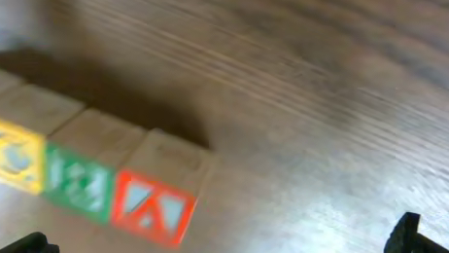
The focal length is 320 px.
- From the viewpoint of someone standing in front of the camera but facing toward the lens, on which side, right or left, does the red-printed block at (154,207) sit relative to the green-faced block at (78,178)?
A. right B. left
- B
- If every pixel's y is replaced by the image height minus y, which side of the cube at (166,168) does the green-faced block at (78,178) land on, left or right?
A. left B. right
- A
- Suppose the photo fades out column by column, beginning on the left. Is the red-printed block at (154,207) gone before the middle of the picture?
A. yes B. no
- A
